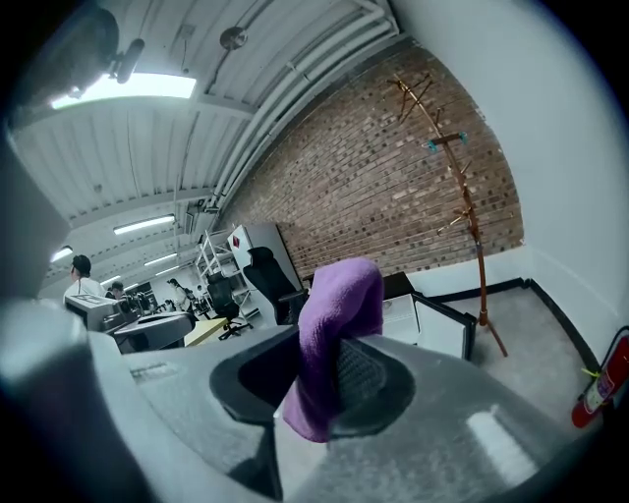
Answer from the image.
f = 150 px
less depth (point column 190, row 213 vs point column 255, row 177) = point column 255, row 177
proximity winner point column 360, row 356 vs point column 357, row 174 = point column 360, row 356
measured depth of point column 387, row 180 (m) = 1.18
